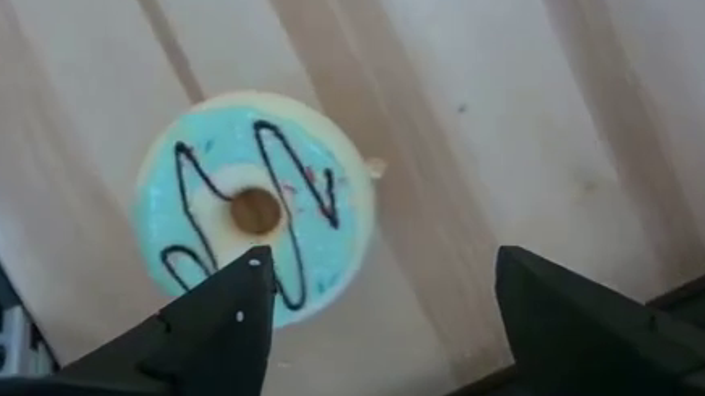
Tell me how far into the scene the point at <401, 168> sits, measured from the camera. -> About 19.8 cm
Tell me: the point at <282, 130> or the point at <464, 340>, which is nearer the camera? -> The point at <282, 130>
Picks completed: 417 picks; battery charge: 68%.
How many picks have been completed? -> 417 picks have been completed.
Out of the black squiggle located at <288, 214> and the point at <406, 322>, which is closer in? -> The black squiggle located at <288, 214>
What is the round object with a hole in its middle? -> It is a donut, possibly a toy one.
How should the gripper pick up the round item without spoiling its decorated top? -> Grip it gently by its outer sides and avoid pressing on the top.
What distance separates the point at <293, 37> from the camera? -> About 18.9 cm
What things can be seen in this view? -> A donut, a wooden surface and dark gripper jaws.
